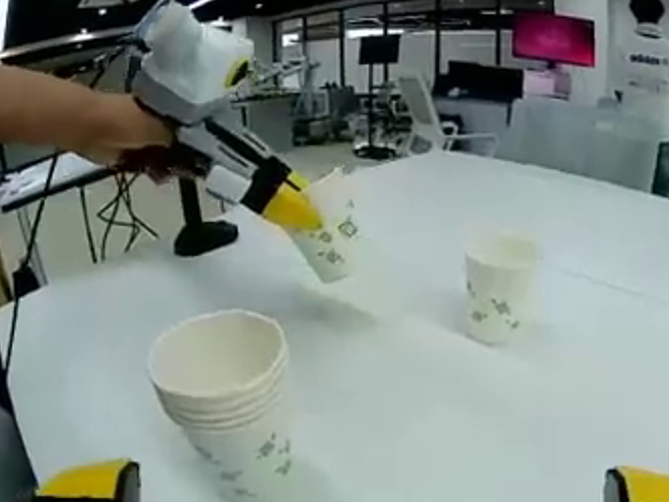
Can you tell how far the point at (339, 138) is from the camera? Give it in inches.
Around 218.2 in.
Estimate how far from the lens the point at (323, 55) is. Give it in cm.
Close to 571.5 cm.
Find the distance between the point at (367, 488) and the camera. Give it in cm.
The camera is 23.8 cm from the point at (367, 488).
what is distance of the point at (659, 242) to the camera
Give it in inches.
Approximately 22.6 in.
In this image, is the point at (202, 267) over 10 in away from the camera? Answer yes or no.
Yes
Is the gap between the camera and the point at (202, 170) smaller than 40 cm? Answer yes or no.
Yes
